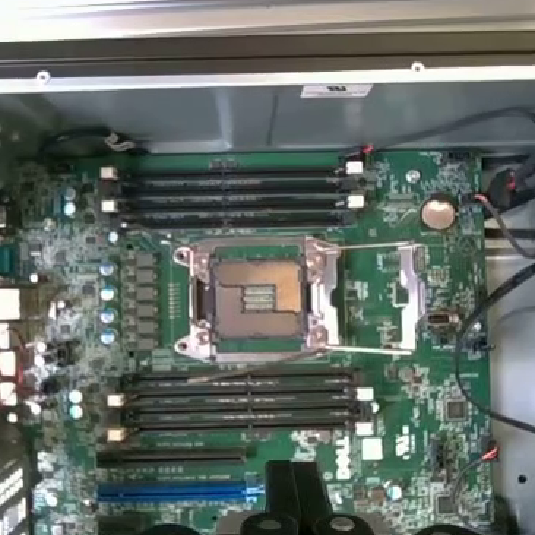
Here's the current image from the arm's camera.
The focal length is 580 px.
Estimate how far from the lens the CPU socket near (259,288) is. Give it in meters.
Around 0.357 meters.
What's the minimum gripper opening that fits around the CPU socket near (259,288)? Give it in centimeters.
Looks like 8.7 centimeters.
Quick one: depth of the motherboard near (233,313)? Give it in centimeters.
Close to 35.6 centimeters.
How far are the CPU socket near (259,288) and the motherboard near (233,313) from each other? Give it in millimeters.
I'd say 22 millimeters.
